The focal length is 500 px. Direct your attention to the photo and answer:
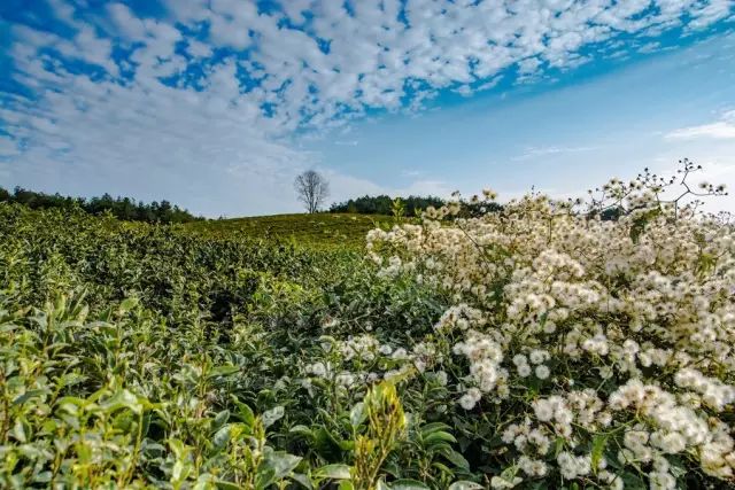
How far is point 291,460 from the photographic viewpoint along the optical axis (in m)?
2.30

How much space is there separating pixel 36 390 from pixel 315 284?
20.5 feet

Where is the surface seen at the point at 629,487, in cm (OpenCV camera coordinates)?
(163, 151, 312)

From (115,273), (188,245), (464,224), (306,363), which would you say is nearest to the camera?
(306,363)

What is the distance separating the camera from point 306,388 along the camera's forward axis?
12.3 feet

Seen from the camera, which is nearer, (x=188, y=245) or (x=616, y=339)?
(x=616, y=339)

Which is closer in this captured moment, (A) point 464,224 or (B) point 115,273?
(A) point 464,224

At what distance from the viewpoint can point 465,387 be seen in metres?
3.82

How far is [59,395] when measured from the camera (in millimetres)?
2926

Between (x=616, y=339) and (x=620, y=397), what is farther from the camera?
(x=616, y=339)

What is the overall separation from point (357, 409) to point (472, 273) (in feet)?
9.51

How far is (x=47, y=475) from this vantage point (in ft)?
6.12

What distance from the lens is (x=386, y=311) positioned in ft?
17.8

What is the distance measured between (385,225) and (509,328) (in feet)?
18.5

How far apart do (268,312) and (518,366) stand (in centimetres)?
296

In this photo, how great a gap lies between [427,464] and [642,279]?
2651mm

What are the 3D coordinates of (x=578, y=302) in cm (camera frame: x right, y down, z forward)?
(157, 43, 373)

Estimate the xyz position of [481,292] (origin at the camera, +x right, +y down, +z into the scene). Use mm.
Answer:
(1106, 456, 4855)

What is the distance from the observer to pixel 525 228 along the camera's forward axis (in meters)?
5.79

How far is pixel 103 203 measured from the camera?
3644 centimetres

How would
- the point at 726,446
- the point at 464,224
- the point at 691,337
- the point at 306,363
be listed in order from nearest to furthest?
the point at 726,446
the point at 691,337
the point at 306,363
the point at 464,224

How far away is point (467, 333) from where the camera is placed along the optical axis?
3959 millimetres

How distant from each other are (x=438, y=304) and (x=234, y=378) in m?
2.30
